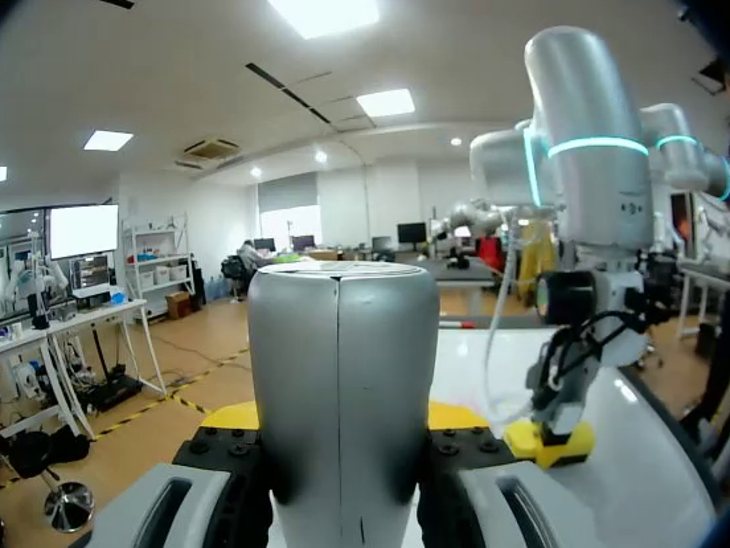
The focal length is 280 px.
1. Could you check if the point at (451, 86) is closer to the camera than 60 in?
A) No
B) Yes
A
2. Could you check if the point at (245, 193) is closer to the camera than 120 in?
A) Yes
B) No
B
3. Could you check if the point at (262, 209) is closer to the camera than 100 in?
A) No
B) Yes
A
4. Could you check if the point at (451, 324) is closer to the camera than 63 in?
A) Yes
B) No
A
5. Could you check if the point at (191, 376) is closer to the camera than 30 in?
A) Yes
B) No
B
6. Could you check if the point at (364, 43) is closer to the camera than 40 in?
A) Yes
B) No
B
